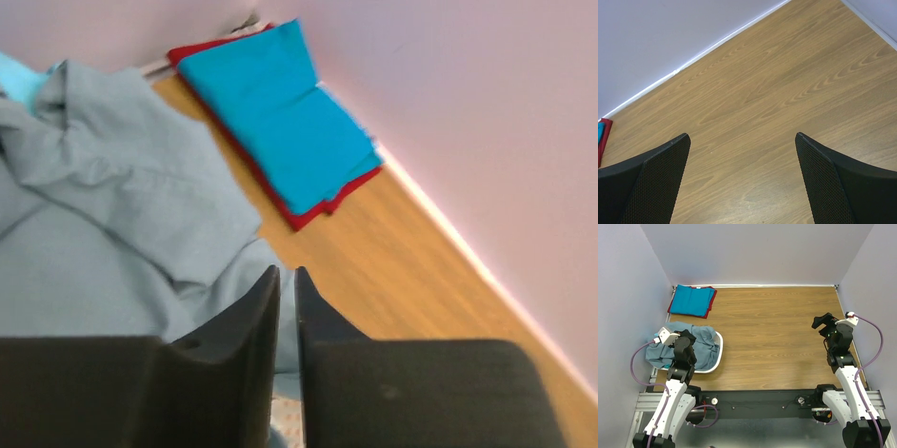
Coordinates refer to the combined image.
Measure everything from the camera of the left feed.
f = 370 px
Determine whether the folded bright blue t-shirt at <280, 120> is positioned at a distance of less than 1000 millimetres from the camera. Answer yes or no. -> Yes
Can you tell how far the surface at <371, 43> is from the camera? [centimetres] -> I'd say 56.4 centimetres.
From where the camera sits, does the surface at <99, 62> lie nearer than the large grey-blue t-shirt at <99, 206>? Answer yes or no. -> No
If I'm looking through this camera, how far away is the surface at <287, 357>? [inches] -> I'd estimate 11.7 inches.
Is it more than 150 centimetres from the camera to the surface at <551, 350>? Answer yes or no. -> No
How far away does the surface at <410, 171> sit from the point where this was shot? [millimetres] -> Around 653 millimetres.
